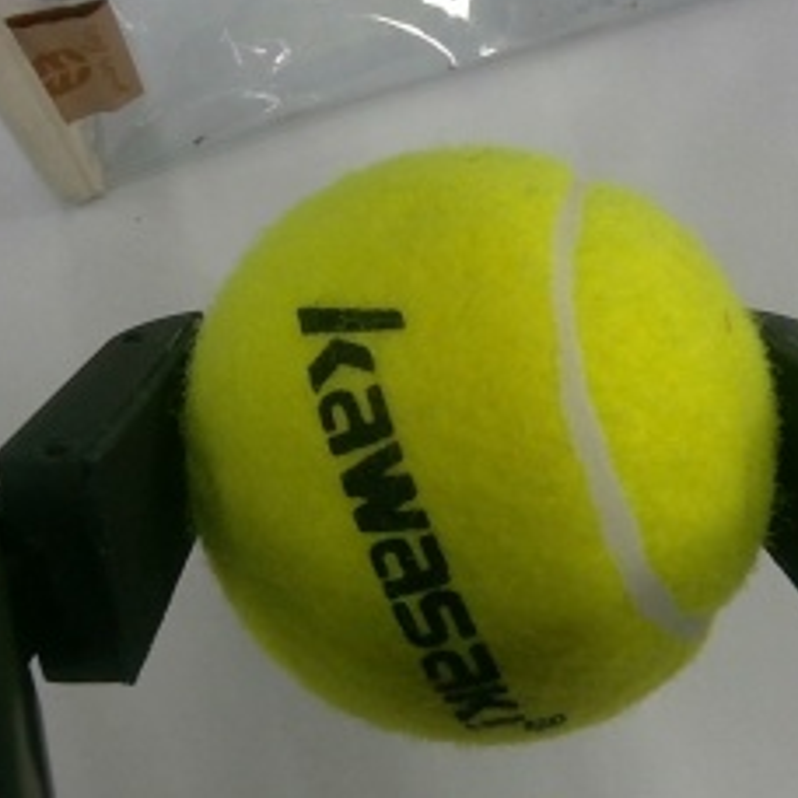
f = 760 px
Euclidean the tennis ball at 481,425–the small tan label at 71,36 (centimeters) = 11.3
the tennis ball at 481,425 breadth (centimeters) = 6.3
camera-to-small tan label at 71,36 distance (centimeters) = 13.3
